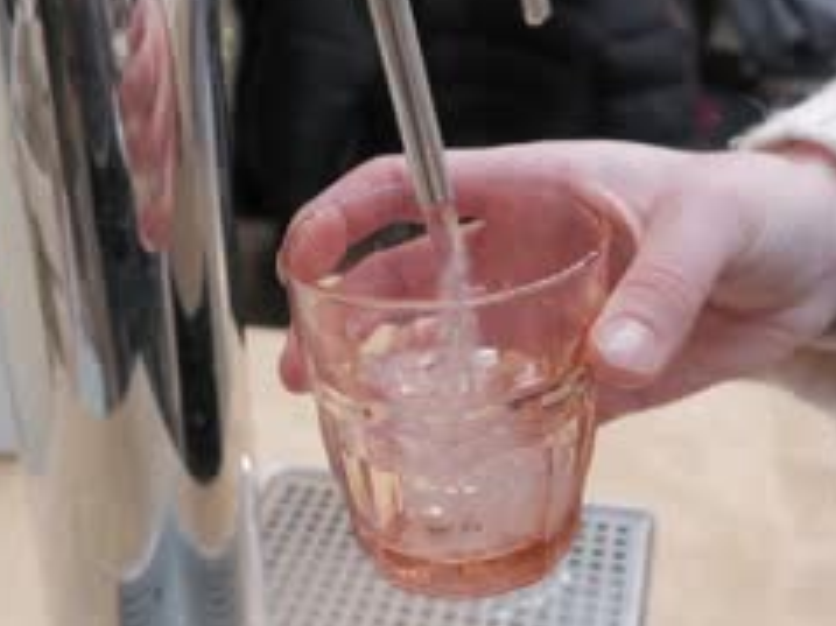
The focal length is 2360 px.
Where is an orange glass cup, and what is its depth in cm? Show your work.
Location: (452, 375)
Opposite edges: (459, 183), (473, 596)
Span in pixels = sqrt((473 - 459)**2 + (596 - 183)**2) = 413 px
Physical span ~ 11.6 cm
Depth = focal length * physical span / span in pixels = 2360 * 11.6 / 413 = 66.3 cm
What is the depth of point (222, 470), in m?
0.65
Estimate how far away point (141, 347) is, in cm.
61.4
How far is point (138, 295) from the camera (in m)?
0.61
